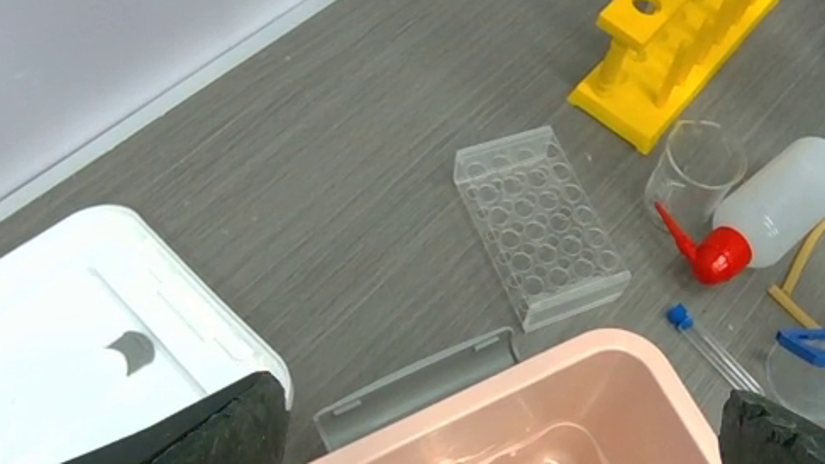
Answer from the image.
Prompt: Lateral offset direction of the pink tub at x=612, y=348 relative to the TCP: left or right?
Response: right

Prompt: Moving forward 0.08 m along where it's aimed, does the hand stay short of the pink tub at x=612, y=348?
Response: Yes.

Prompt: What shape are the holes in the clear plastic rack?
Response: The holes are round.

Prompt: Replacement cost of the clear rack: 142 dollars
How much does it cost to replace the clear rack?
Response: 142 dollars

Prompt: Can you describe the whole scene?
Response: Several pieces of lab-style equipment are spread out on a grey, wood-grained surface. There is a pink tub at the bottom, a white plastic object on the left and a clear rack with round holes near the middle. On the right are a yellow rack, a clear beaker and a white bottle with a red top.

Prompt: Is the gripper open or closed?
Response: Open, fingers wide apart

